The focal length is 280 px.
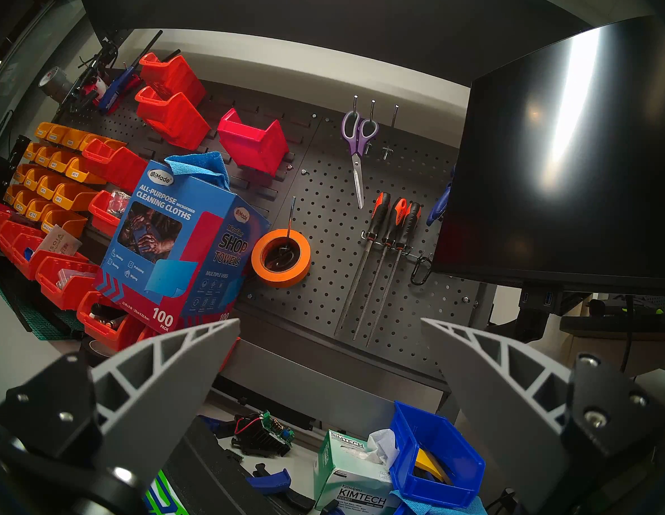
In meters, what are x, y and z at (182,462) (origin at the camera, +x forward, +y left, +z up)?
(0.205, 0.129, -0.177)

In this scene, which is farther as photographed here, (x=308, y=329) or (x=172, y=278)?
(x=308, y=329)

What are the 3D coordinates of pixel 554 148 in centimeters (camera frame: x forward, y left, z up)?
(27.4, -25.7, 12.5)

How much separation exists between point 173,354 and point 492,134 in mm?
453

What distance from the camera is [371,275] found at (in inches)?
22.29

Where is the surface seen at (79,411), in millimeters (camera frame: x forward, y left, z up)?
(40, 47, -29)

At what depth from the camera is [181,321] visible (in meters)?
0.391

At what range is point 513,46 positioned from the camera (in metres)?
0.459

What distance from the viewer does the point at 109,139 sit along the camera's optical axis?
2.094 ft

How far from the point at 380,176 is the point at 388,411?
19.01 inches

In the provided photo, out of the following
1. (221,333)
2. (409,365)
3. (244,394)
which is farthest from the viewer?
(244,394)

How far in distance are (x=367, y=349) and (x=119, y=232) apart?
19.36 inches

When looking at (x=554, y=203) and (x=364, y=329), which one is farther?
(x=364, y=329)

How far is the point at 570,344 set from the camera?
0.578m

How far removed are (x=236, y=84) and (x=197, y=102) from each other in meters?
0.218

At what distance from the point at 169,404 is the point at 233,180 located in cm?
62.9

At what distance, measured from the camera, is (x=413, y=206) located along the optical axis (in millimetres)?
565

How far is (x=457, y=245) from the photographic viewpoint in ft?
1.191

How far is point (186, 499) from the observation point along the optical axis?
165 millimetres

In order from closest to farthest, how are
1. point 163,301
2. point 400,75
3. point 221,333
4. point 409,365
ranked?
point 221,333 < point 163,301 < point 409,365 < point 400,75

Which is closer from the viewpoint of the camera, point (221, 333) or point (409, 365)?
point (221, 333)

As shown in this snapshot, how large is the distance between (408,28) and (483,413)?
2.378 feet

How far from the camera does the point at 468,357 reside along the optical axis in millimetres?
80
